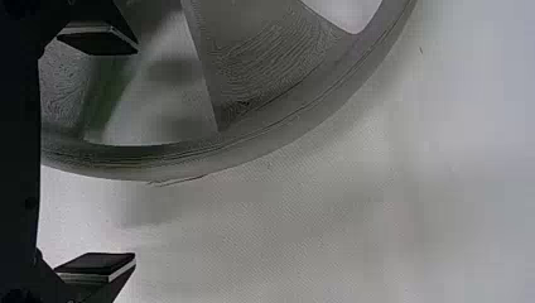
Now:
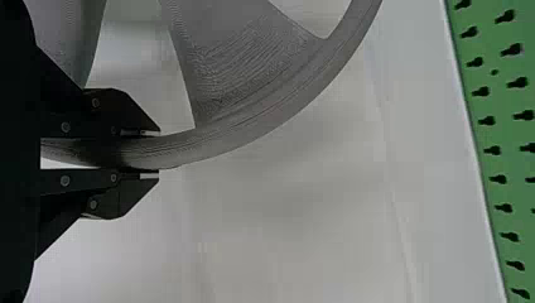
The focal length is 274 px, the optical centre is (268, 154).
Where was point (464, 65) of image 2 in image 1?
out of view
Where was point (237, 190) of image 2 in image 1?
[499, 243]
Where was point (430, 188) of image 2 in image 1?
out of view
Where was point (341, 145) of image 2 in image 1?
out of view
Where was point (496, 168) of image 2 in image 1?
out of view
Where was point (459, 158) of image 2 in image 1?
out of view
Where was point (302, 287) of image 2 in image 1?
out of view
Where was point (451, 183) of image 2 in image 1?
out of view
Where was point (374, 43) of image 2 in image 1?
out of view
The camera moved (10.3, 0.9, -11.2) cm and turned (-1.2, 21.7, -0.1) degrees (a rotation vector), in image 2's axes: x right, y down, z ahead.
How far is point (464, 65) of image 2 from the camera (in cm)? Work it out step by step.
In image 1: out of view, so can't triangulate
Estimated depth ≈ 46.4 cm
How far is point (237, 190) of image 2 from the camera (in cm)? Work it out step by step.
In image 1: (499, 243)
Lens distortion: small
Corrected for the turn = (499, 243) rotated by (1.2, -21.7, 0.1) degrees = (358, 220)
Disparity in x = 358 - 237 = 121 px
Pixels from centre = 358 - 268 = 90 px
Depth = (focal length · move right - pixels from centre · move ahead) / disparity = (274 · 10.3 - 90 · (-11.2)) / 121 = (2822.2 - (-1008)) / 121 = 3830.2 / 121 = 31.7 cm
